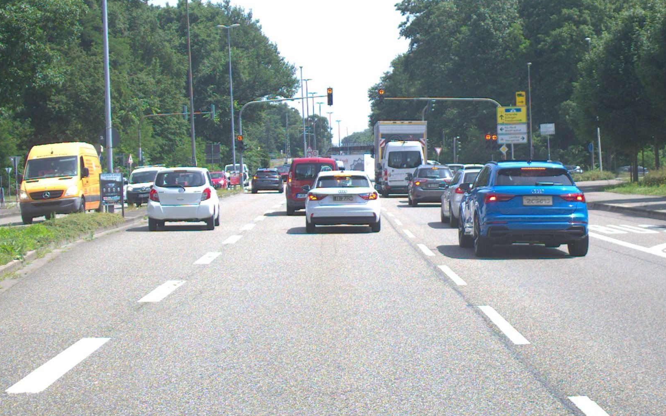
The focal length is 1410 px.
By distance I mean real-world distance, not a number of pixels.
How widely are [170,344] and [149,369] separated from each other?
1433mm

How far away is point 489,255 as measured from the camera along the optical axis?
23.3m

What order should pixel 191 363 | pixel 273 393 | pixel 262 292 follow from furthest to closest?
1. pixel 262 292
2. pixel 191 363
3. pixel 273 393

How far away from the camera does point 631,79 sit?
206 ft

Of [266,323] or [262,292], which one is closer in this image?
[266,323]

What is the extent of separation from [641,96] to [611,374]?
2142 inches

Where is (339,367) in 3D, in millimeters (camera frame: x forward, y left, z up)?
(10654, -49, -1191)

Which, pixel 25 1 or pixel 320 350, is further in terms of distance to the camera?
pixel 25 1

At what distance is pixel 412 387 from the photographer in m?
9.66

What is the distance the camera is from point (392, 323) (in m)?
13.5

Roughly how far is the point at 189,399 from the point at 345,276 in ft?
32.9

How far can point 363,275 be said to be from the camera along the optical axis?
63.7 feet

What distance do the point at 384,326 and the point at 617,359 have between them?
2915mm

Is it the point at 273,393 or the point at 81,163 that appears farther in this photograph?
the point at 81,163

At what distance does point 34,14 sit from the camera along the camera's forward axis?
200 ft

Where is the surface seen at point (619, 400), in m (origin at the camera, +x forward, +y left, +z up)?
(9.05, -1.84, -1.23)

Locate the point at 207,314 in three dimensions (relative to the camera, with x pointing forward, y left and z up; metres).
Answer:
(14.36, 1.28, -1.08)

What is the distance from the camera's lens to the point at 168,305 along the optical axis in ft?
50.1

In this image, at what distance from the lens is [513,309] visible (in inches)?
578

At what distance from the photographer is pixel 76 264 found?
21.8m

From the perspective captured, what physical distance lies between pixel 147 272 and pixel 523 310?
22.8 ft

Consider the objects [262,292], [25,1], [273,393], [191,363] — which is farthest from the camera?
[25,1]

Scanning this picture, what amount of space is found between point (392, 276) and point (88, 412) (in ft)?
34.9
